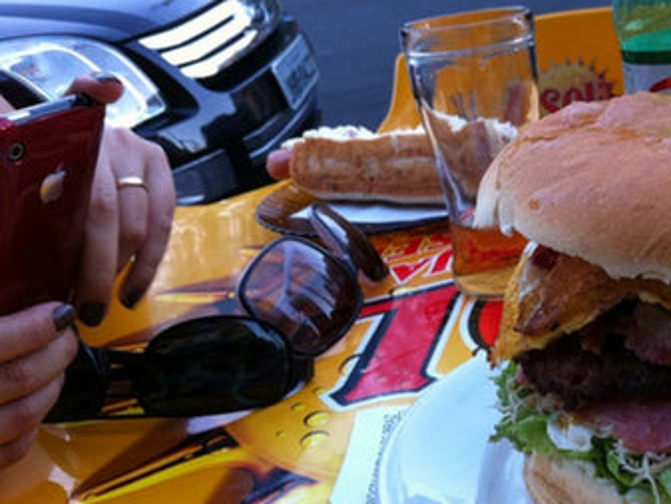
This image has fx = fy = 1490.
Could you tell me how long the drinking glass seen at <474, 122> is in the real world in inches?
approx. 4.6 inches
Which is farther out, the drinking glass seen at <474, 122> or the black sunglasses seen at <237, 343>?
the drinking glass
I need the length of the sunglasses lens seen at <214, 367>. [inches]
approx. 2.1 inches
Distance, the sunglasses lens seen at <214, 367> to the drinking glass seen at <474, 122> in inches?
approx. 6.2 inches
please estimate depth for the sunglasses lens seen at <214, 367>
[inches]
approx. 20.4 inches
